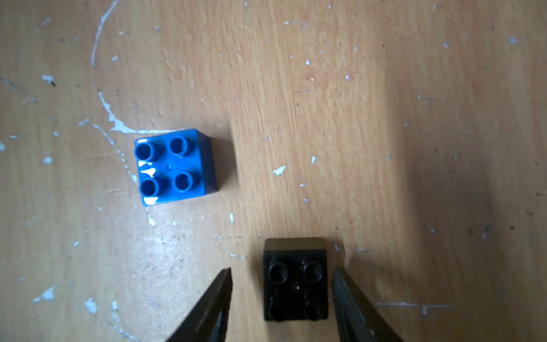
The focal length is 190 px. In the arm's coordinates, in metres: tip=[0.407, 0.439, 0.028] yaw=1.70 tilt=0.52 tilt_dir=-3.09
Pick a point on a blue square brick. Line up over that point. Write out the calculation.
Blue square brick: pixel (175, 166)
Going straight down, the gripper lands at: (278, 278)
Gap right in the picture ≈ -0.050 m
Gap up in the picture ≈ 0.051 m
Picture right, in the arm's axes = (cos(yaw), sin(yaw)) = (cos(1.70), sin(1.70)) = (-0.129, 0.992)
Picture up, in the arm's axes = (-sin(yaw), cos(yaw)) = (-0.992, -0.129)
Move = gap right · picture right + gap up · picture up = -0.050 · (-0.129, 0.992) + 0.051 · (-0.992, -0.129) = (-0.044, -0.056) m
Goal = tip + move = (0.407, 0.439) + (-0.044, -0.056) = (0.363, 0.383) m
Distance to move = √((-0.044)² + (-0.056)²) = 0.071 m
Lined up already (within 0.02 m)? 0.071 ≥ 0.02, so no
